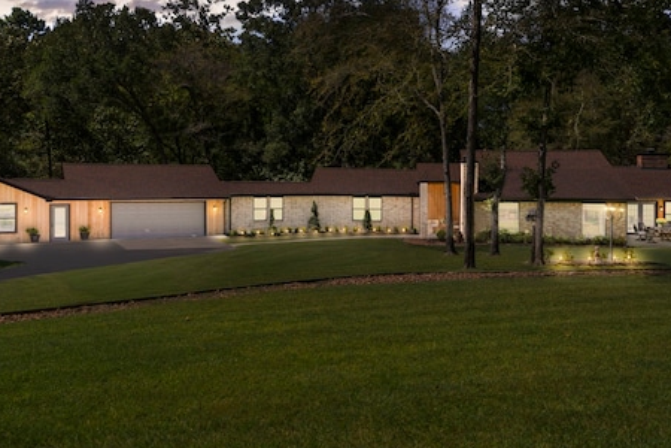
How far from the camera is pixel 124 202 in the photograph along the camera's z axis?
4322 centimetres

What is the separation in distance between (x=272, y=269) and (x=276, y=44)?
3651cm

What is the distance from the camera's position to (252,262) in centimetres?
2667

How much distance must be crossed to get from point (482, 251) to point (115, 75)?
111 ft

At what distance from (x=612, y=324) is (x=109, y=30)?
53624 mm

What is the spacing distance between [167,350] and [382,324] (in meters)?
3.94

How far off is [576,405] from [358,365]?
119 inches

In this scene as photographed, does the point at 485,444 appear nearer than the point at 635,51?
Yes

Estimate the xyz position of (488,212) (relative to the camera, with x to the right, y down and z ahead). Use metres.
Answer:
(8.25, -0.61, 38.43)

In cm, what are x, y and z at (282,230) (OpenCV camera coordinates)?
(-338, 42, 4498)

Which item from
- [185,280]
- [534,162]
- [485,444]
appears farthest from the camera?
[534,162]

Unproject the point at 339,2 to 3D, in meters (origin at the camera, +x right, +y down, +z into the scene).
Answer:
(0.28, -17.15, 54.53)

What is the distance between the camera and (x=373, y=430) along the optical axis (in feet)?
23.4

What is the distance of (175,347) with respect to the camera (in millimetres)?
11149

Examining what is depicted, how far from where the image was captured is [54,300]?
17859mm

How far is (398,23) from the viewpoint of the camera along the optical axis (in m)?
29.6

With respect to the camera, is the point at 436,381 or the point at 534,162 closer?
the point at 436,381

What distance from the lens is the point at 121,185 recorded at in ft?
143

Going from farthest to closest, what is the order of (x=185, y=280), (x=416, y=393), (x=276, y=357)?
(x=185, y=280), (x=276, y=357), (x=416, y=393)

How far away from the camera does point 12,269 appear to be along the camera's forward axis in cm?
2743

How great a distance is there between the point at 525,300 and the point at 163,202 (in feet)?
106

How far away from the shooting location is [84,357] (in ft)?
34.9

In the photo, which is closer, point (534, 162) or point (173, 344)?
point (173, 344)
